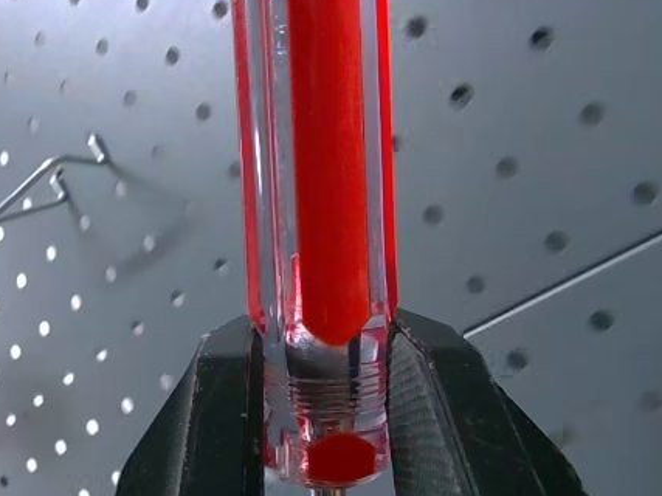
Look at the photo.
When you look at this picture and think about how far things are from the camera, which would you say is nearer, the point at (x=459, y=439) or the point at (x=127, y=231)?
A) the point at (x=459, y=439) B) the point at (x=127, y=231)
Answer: A
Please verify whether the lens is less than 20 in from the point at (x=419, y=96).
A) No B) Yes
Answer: B
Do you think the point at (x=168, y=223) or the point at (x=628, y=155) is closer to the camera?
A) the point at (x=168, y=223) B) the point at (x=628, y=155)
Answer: B
